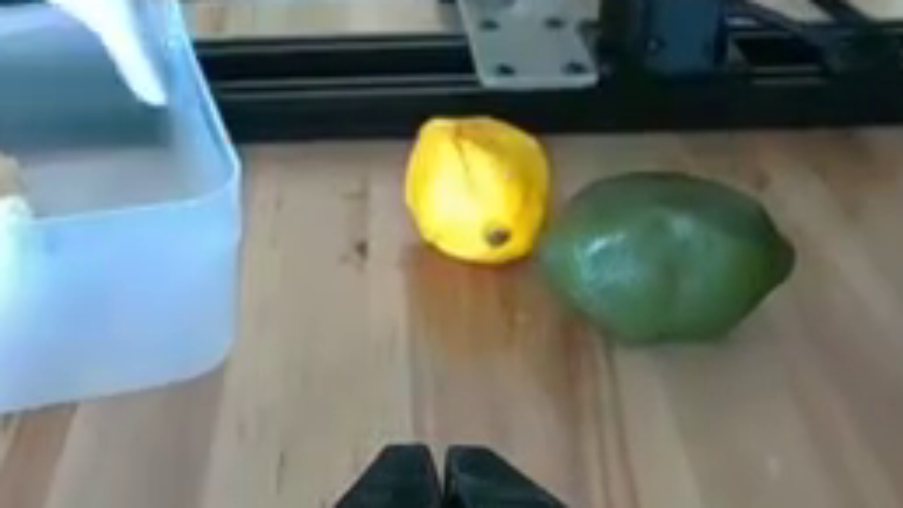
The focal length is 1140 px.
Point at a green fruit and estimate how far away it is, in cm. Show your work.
Pixel: (666, 257)
Edge pixels: (594, 183), (735, 324)
Span in pixels = √((735 - 594)² + (324 - 183)²) = 199 px
Physical span ≈ 6.1 cm
Distance from the camera = focal length × physical span / span in pixels = 1140 × 6.1 / 199 = 34.9 cm
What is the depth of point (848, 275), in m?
0.388
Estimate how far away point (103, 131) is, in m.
0.475
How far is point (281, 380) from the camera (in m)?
0.354
